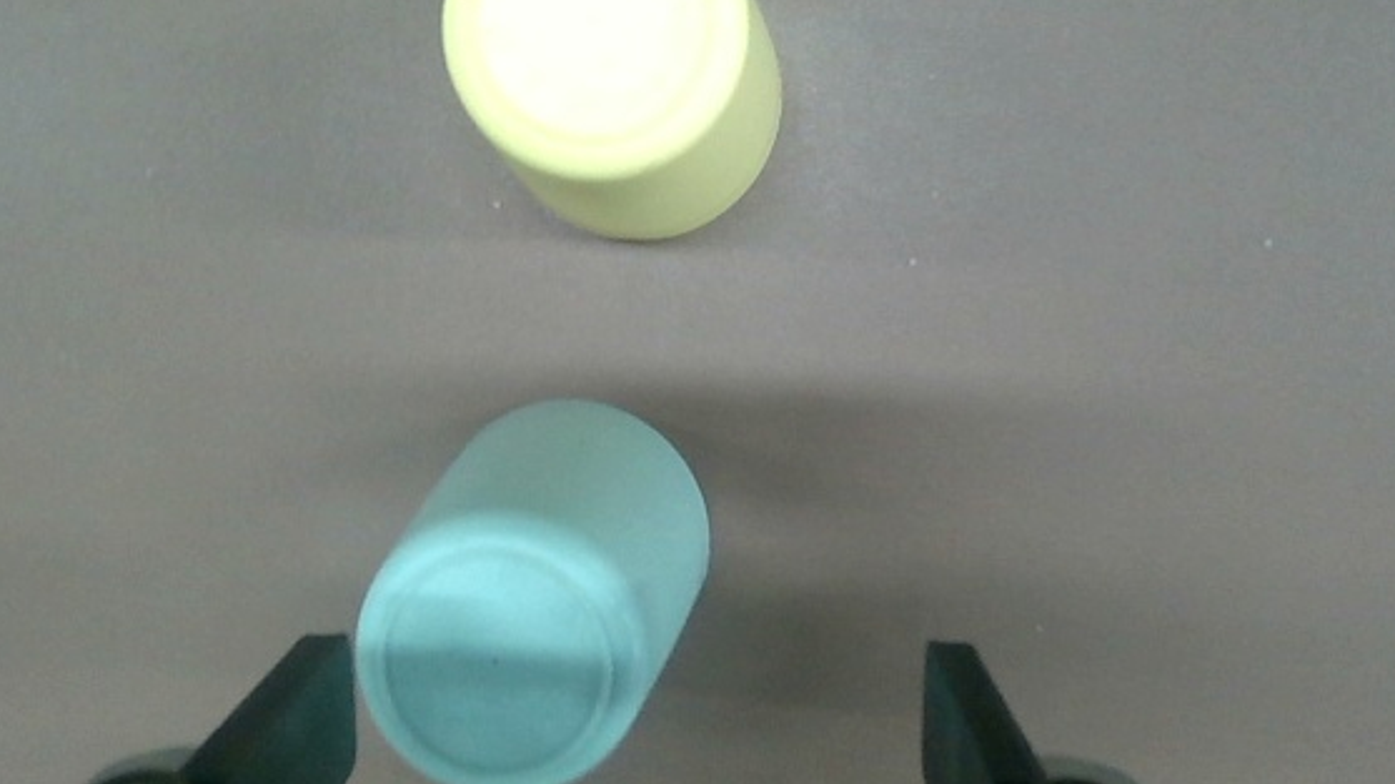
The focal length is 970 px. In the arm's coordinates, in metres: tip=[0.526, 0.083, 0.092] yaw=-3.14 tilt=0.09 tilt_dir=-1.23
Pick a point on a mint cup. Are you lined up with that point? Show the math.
Mint cup: pixel (534, 597)
Going straight down, the gripper lands at: (659, 617)
Offset right in the image: about -0.021 m
Offset up in the image: about 0.008 m
Image right, in the arm's axes = (cos(yaw), sin(yaw)) = (cos(-3.14), sin(-3.14)) = (-1.000, -0.002)
Image up, in the arm's axes = (-sin(yaw), cos(yaw)) = (0.002, -1.000)
Move = offset right * image right + offset up * image up = -0.021 * (-1.000, -0.002) + 0.008 * (0.002, -1.000) = (0.021, -0.008) m
New position = tip + move = (0.526, 0.083) + (0.021, -0.008) = (0.547, 0.075) m
Distance to move = sqrt(0.021^2 + (-0.008)^2) = 0.022 m
Lined up (within 0.02 m)? 0.022 >= 0.02, so no
